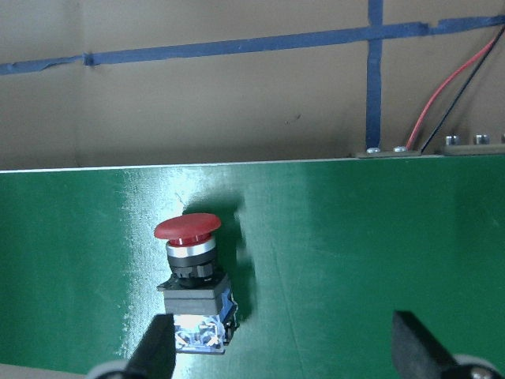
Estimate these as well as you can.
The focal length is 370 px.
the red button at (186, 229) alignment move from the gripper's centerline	Left: 0.051 metres; up: 0.029 metres
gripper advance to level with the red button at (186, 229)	0.054 metres
